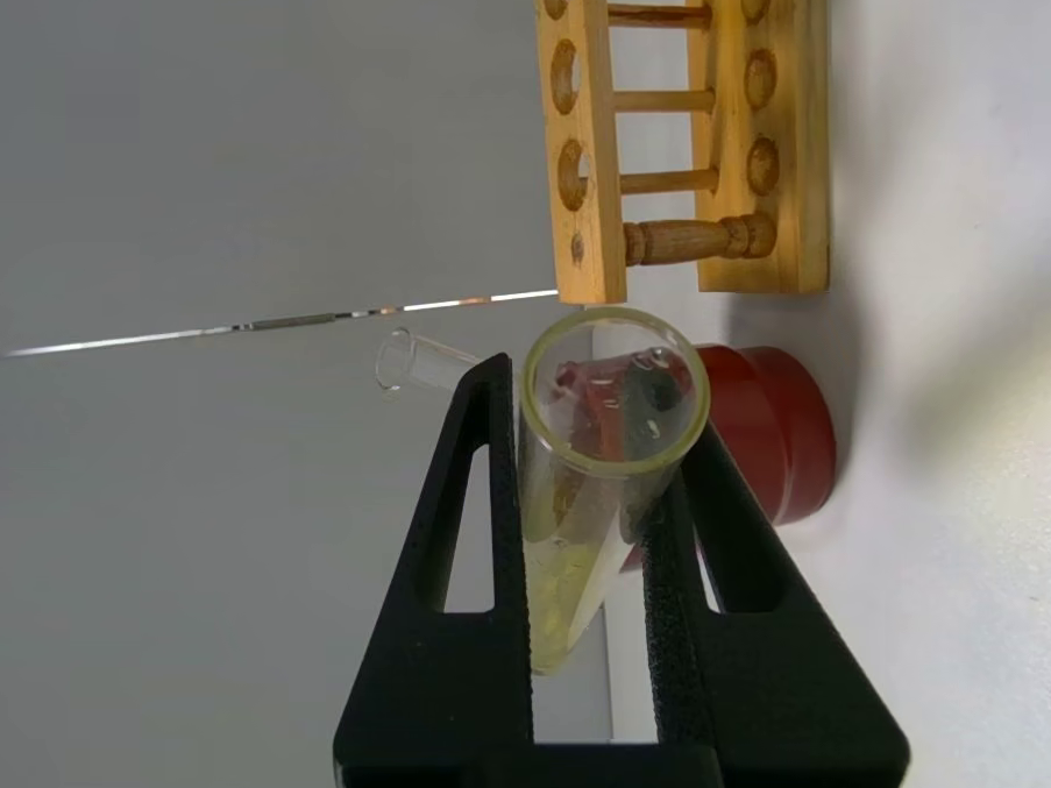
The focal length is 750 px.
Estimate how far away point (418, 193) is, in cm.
43.0
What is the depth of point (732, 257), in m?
0.27
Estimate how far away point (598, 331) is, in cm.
10.1
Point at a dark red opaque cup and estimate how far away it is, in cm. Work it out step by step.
Position in the image: (768, 409)
Edge pixels: (732, 349), (822, 504)
Size in pixels = sqrt((822 - 732)**2 + (504 - 349)**2) = 179 px
Physical size ~ 6.5 cm
Distance = focal length * physical size / size in pixels = 750 * 6.5 / 179 = 27.2 cm
